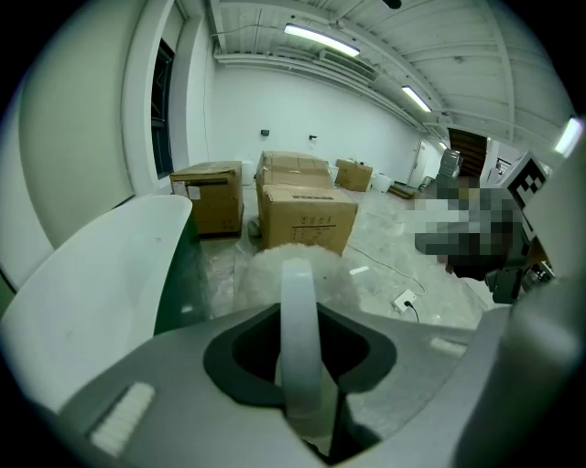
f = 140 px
which is nearer, the point at (320, 149) or the point at (389, 248)
(A) the point at (320, 149)
(B) the point at (389, 248)
B
which is nearer, the point at (200, 120) or the point at (316, 147)
(A) the point at (316, 147)
(B) the point at (200, 120)
B
which is nearer, the point at (287, 217) or the point at (393, 198)
(A) the point at (393, 198)
(B) the point at (287, 217)
B
Guess how far the point at (352, 140) is from the lens.
(A) 2.92 metres
(B) 5.61 metres
(C) 1.52 metres
(D) 0.79 metres
A
Checking: how far is the point at (287, 217) from the point at (316, 147)?
(A) 1.39 metres
(B) 2.96 metres
B
